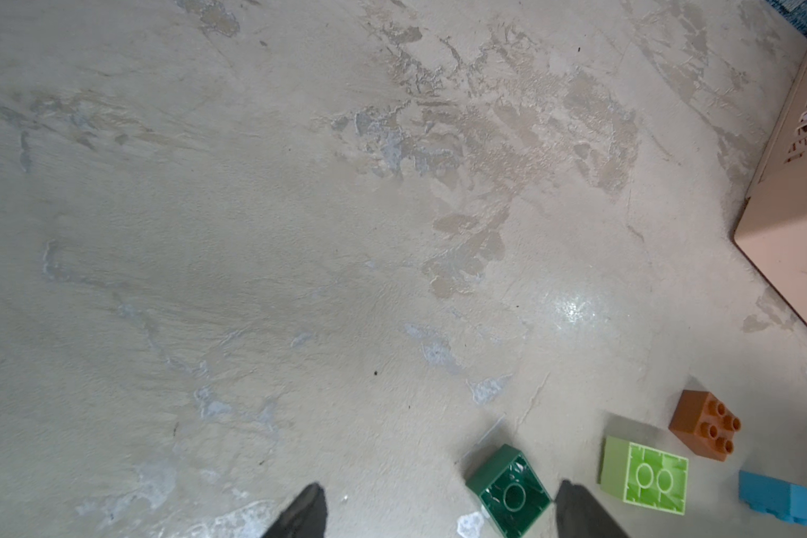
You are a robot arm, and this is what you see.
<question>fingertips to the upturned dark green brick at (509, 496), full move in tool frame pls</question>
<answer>Right 1.2 in, down 3.2 in, forward 2.4 in.</answer>
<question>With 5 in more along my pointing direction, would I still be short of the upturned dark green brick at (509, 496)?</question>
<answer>No.</answer>
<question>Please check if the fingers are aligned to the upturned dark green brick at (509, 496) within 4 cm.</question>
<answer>No.</answer>
